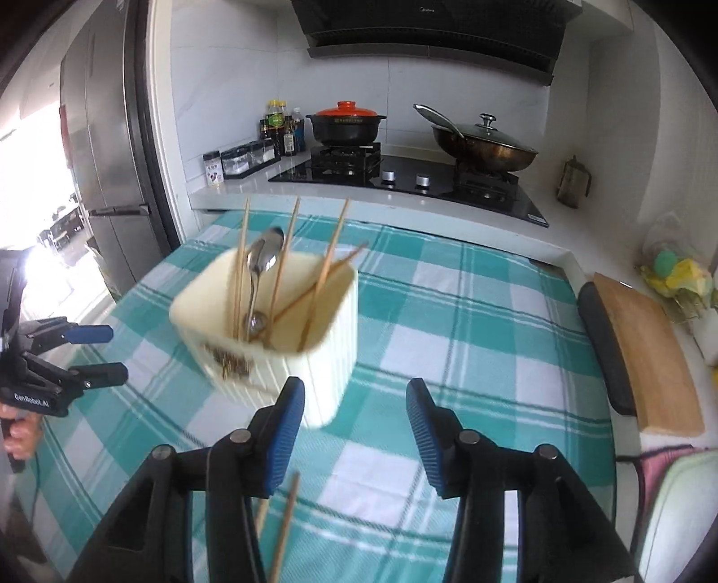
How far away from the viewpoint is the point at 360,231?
0.57 metres

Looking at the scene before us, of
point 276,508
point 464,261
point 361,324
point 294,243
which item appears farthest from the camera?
point 294,243

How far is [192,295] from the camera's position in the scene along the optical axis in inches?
9.68

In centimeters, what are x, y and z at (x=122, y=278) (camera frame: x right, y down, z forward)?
(-129.5, -17.9, 113.4)

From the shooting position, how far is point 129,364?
0.31 meters

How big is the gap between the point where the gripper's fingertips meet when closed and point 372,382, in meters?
0.19

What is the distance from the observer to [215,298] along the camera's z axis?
277 millimetres

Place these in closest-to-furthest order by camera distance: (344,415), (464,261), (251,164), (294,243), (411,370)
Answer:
(344,415) < (411,370) < (464,261) < (294,243) < (251,164)

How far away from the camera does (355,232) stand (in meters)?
0.56

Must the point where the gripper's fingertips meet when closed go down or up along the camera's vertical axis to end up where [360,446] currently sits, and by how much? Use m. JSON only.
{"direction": "down", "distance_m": 0.101}

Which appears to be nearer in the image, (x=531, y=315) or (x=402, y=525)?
(x=402, y=525)

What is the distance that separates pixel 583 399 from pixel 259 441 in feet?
1.33

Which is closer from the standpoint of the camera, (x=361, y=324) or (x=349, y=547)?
(x=349, y=547)

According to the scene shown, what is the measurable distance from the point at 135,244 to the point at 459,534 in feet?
4.19

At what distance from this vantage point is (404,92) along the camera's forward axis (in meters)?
0.78

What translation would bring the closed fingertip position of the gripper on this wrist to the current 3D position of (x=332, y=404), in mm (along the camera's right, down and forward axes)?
(-22, 57, 132)

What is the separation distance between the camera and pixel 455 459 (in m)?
0.07

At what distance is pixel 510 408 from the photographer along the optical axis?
274 millimetres

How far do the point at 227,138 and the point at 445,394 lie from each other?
99.5 cm

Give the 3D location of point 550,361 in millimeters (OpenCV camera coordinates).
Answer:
(284, 74, 319)

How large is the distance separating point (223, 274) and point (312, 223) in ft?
1.16

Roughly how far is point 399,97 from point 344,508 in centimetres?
116.9

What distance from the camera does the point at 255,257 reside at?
28.9 cm

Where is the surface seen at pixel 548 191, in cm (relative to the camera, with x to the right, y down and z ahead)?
(76.1, -46.3, 80.4)

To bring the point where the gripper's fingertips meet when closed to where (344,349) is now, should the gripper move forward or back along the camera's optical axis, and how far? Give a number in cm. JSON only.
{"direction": "forward", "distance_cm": 12.9}

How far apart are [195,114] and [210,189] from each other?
10.52 inches

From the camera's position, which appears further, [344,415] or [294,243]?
[294,243]
